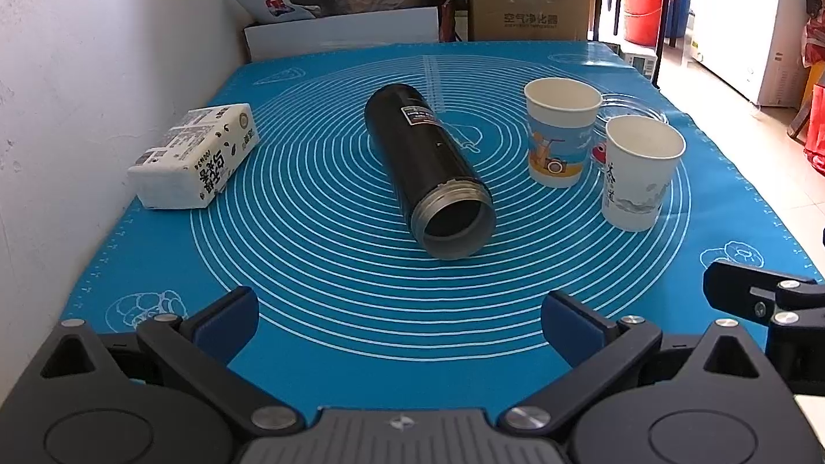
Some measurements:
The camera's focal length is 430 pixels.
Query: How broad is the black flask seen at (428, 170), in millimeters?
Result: About 58 millimeters across.
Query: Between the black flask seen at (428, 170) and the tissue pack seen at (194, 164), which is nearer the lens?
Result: The nearer one is the black flask.
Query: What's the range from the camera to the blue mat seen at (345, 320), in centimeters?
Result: Approximately 27.0 centimeters.
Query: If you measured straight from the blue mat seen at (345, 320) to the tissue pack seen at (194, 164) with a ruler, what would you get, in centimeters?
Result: They're about 19.9 centimeters apart.
